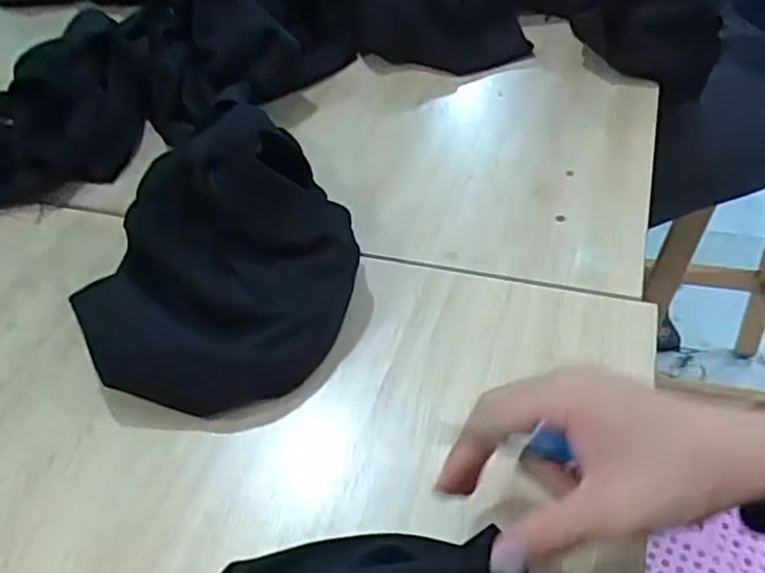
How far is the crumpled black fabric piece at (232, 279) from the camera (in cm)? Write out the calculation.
Edges: (265, 113), (103, 384)
Real size ≈ 24.2 cm
Apparent size = sqrt((265 - 103)^2 + (384 - 113)^2) = 316 px
Focal length ≈ 690 px
Depth = focal length * real size / apparent size = 690 * 24.2 / 316 = 52.8 cm
